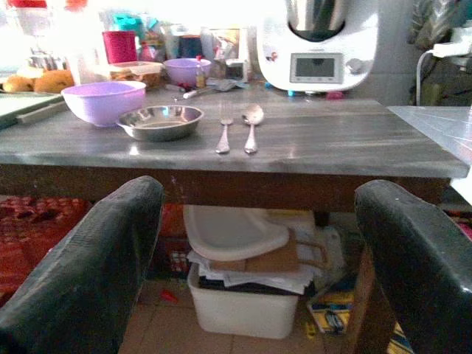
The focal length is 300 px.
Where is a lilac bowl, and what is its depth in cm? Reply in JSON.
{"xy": [99, 103], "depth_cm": 48.0}
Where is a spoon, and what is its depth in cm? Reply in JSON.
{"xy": [253, 117], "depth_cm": 53.3}
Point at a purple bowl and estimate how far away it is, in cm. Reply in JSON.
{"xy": [181, 69], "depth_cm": 81.9}
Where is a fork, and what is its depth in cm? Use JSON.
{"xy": [226, 121], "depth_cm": 53.0}
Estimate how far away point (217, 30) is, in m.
0.90
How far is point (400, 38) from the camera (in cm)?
86.4
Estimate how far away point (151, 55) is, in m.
0.95
